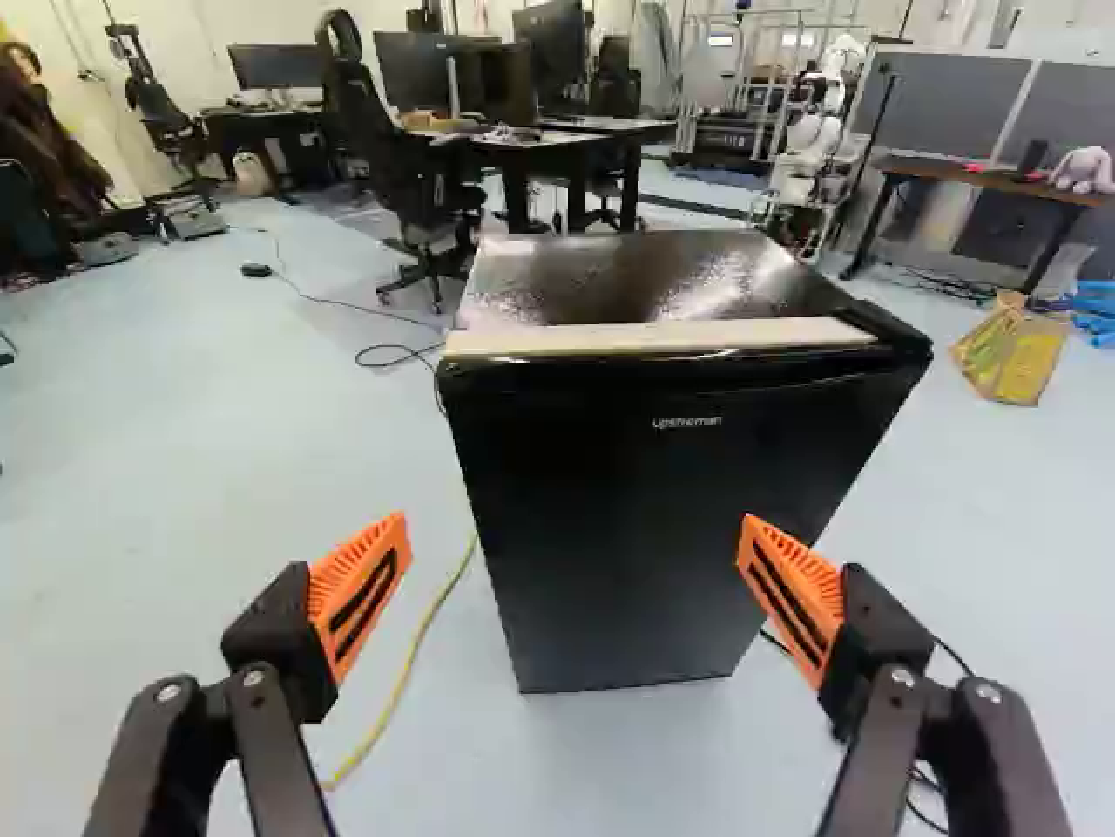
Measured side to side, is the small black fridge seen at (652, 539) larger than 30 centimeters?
Yep
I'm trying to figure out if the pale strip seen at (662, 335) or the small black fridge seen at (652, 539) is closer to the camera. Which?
The pale strip, by the look of it.
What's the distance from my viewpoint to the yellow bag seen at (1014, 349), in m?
Somewhere near 1.676 meters.
